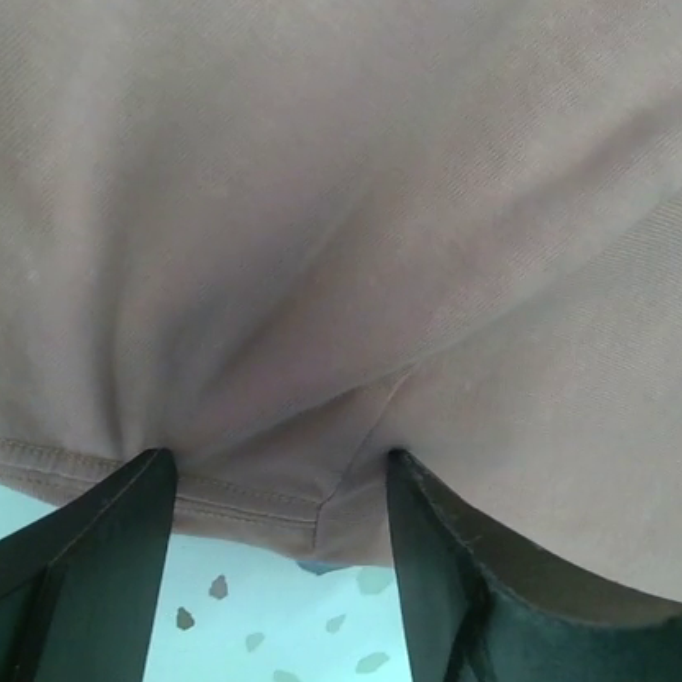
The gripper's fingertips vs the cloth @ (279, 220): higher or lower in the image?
lower

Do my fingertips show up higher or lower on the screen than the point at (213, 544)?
higher

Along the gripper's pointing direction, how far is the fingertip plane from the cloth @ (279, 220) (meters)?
0.021 meters

